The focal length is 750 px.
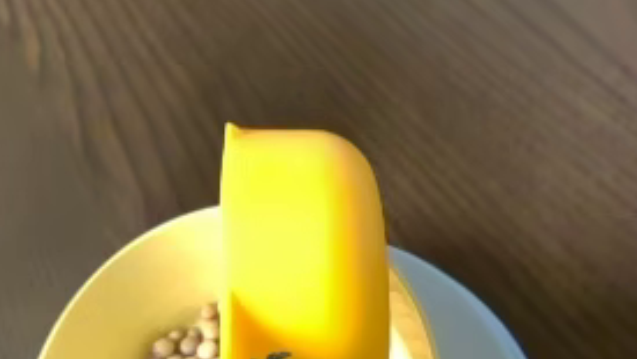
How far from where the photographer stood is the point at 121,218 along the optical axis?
1.145ft

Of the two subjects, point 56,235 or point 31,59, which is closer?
point 56,235

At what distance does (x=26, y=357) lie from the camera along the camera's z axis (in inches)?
12.56

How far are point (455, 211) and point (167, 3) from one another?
0.22 metres

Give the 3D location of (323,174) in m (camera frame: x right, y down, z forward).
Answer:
(0.000, -0.001, 0.141)

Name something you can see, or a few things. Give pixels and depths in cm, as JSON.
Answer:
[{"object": "scoop", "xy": [302, 267], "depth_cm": 13.1}]

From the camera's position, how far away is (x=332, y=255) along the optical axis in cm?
13.2

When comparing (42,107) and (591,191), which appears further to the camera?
(42,107)

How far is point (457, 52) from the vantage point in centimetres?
35.4

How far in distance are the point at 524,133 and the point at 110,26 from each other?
244 millimetres

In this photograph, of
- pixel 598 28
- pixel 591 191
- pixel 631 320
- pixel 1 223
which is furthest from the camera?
pixel 1 223

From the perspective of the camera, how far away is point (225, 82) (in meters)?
0.38

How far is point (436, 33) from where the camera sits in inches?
14.32

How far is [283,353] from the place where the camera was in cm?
12.9

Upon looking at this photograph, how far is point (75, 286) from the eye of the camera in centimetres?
33.4

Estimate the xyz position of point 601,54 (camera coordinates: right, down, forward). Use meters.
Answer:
(0.116, -0.052, 0.335)

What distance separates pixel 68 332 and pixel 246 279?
121 millimetres

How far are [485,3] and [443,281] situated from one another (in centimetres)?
16.6
